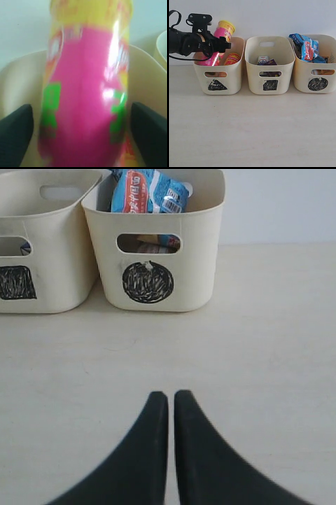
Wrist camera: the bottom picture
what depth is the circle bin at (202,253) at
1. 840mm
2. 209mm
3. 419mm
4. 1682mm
3

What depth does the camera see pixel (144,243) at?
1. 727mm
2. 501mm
2

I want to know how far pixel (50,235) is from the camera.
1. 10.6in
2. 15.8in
2

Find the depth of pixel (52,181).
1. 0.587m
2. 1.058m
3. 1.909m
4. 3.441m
1

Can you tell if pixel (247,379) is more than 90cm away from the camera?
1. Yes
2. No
2

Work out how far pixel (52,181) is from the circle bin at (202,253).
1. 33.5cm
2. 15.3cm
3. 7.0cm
1

